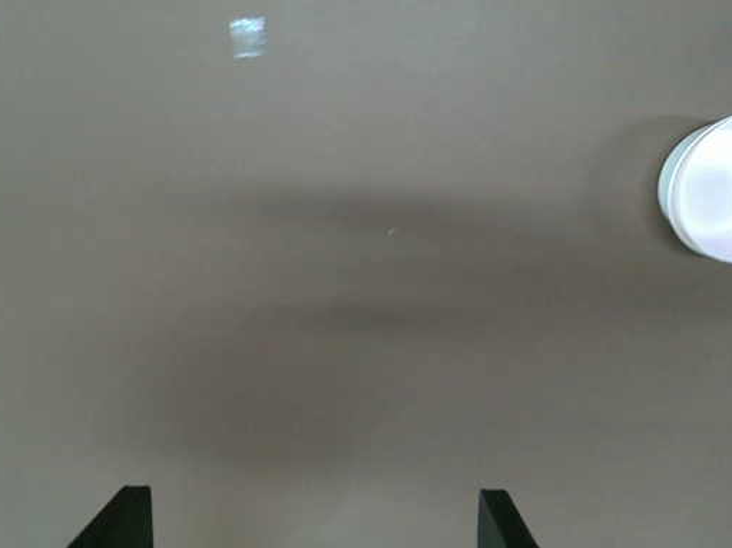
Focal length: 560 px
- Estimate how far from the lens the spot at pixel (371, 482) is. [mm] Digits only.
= 610
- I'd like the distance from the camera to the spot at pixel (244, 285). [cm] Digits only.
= 54.2
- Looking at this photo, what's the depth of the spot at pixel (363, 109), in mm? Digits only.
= 488
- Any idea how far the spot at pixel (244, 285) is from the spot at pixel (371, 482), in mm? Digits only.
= 263
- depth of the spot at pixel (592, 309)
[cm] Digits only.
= 53.8
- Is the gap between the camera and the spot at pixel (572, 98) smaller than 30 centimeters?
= no
